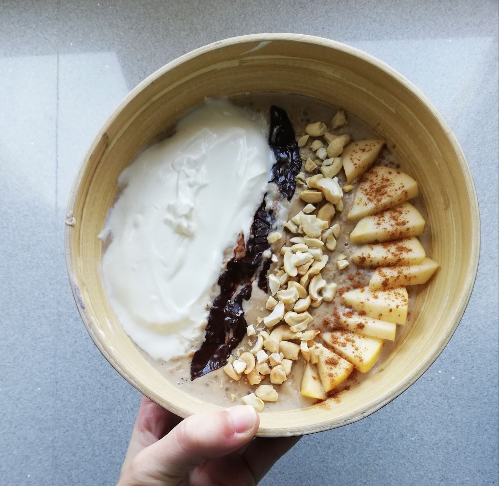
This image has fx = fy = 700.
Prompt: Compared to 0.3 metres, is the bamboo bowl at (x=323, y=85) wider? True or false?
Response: false

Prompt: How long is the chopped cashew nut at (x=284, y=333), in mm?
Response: 14 millimetres

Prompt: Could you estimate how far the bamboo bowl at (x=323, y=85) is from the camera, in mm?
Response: 333 millimetres

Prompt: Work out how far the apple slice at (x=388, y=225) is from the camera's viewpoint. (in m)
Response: 0.327 metres

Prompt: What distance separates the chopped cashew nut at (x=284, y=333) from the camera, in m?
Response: 0.326 metres

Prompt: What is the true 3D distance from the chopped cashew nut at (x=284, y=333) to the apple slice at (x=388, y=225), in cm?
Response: 7.0 centimetres

